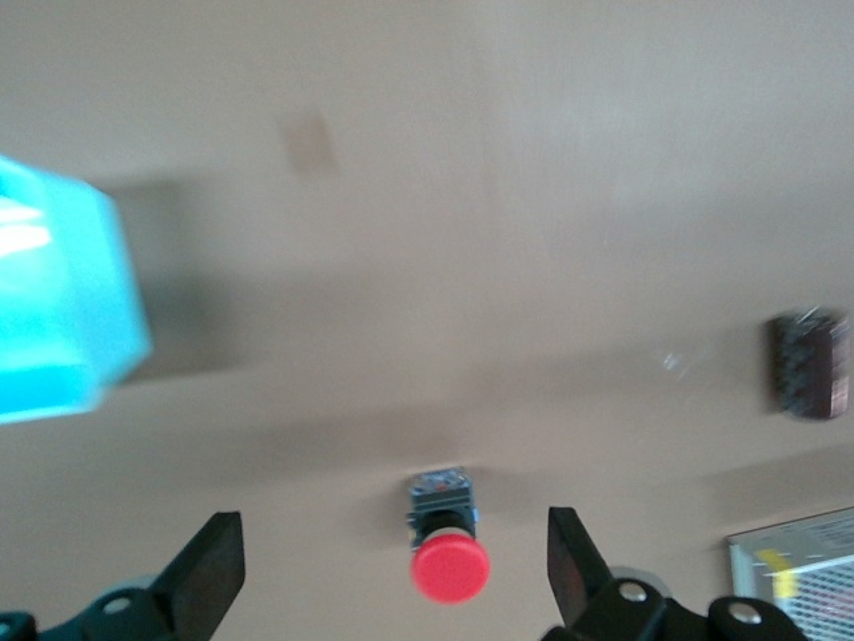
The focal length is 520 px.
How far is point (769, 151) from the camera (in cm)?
29.1
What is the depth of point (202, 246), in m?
0.283
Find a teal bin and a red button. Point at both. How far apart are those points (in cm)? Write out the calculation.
Teal bin: pixel (72, 319), depth ≈ 22.0 cm
Red button: pixel (451, 564), depth ≈ 26.1 cm
Difference in the image plane ≈ 20.5 cm
Depth difference = 26.1 − 22.0 = 4.1 cm
Total distance = √(difference in the image plane² + depth difference²) = √(20.5² + 4.1²) = 20.9 cm
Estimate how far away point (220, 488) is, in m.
0.317
